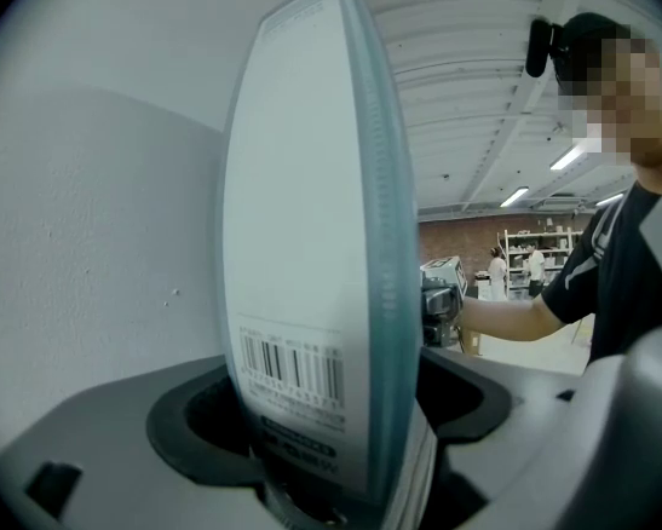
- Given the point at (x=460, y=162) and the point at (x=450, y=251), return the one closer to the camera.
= point at (x=460, y=162)
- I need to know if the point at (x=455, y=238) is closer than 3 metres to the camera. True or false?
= false
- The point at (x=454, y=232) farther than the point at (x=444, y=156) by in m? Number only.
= 2.5
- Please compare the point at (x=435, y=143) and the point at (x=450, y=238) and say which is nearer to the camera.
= point at (x=435, y=143)
